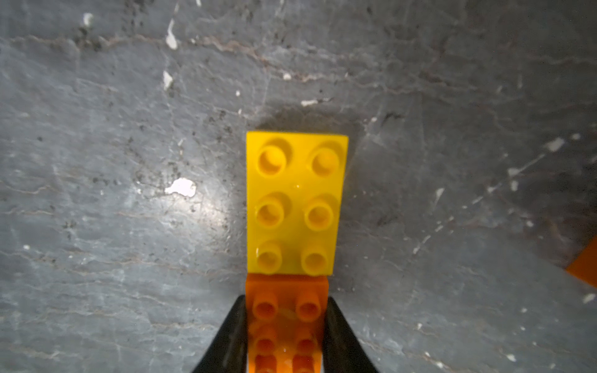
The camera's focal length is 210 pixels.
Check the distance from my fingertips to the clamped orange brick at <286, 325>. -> Around 0.013 metres to the clamped orange brick at <286, 325>.
